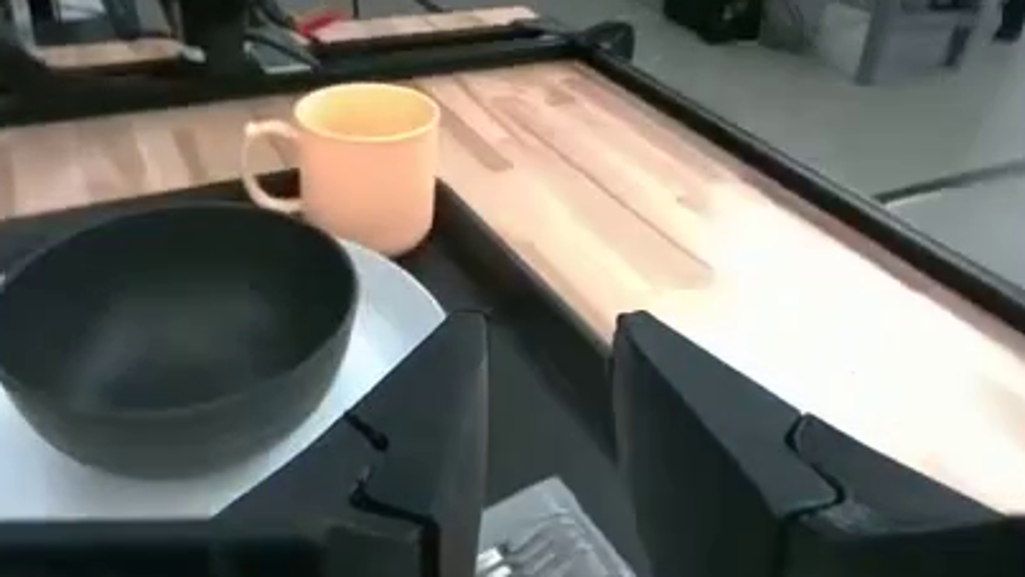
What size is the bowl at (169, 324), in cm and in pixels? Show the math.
Physical size: about 14.4 cm
Edges: (20, 412), (341, 252)
Apparent size = sqrt((341 - 20)^2 + (412 - 252)^2) = 359 px
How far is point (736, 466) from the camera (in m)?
0.07
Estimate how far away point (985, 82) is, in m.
3.33
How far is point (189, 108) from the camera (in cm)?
71.6
